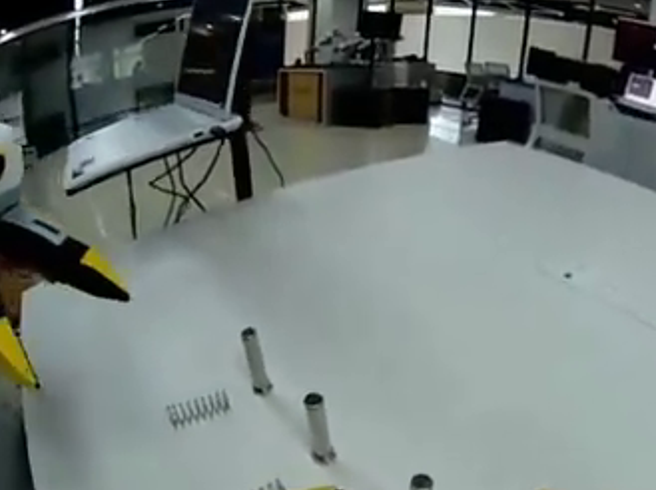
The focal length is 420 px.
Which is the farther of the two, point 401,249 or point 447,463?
point 401,249

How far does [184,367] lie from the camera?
1.174 ft

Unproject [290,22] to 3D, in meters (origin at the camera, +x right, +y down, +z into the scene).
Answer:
(-0.746, -3.393, 5.851)

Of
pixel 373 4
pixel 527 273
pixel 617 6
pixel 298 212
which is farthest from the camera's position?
pixel 373 4

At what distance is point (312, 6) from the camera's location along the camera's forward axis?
583.2 cm

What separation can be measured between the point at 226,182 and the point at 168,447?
320.8cm

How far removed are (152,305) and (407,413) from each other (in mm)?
313

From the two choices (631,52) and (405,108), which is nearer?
(631,52)

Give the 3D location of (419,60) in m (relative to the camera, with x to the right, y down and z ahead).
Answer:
(1.153, -2.656, 5.526)

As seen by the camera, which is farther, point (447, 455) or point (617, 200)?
point (617, 200)

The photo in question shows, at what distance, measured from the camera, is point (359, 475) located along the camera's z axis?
0.25 m

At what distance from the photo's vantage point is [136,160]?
52.1 cm

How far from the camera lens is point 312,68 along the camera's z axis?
5.04 meters

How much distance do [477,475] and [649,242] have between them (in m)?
0.55

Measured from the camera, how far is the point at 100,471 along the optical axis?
0.26 metres

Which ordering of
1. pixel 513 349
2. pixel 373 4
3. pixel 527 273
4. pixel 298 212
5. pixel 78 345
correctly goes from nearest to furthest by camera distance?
pixel 513 349 < pixel 78 345 < pixel 527 273 < pixel 298 212 < pixel 373 4

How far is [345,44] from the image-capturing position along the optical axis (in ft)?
17.07

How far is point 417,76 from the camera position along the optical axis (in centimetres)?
542.5

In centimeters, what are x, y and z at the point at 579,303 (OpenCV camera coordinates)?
(27.4, 5.9, 40.3)

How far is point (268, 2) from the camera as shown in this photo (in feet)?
18.47

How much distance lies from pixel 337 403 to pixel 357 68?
524.0 cm

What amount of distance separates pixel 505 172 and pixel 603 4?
5.62 meters

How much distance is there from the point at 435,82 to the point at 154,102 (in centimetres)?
394.7
